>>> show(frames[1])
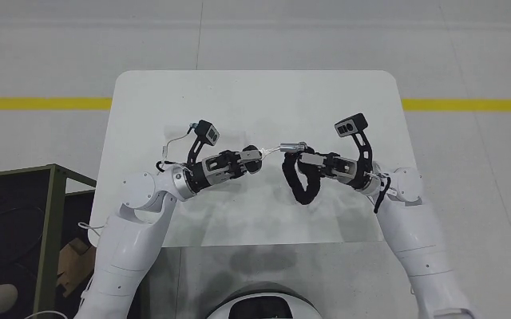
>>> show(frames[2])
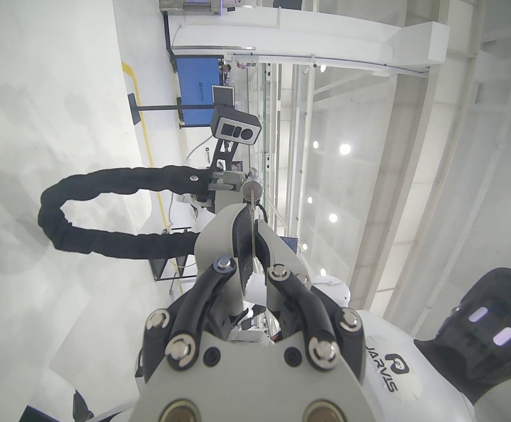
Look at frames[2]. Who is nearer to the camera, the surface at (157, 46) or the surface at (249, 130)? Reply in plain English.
Of the surface at (157, 46) and the surface at (249, 130), the shallower in depth is the surface at (249, 130).

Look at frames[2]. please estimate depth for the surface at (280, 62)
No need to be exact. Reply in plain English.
The photo places the surface at (280, 62) at a depth of 353 cm.

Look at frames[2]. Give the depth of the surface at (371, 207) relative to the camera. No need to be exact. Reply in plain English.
From where the picture was taken, the surface at (371, 207) is about 427 cm away.

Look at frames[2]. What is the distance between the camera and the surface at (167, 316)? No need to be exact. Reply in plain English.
The distance from the camera to the surface at (167, 316) comes out to 7 cm.

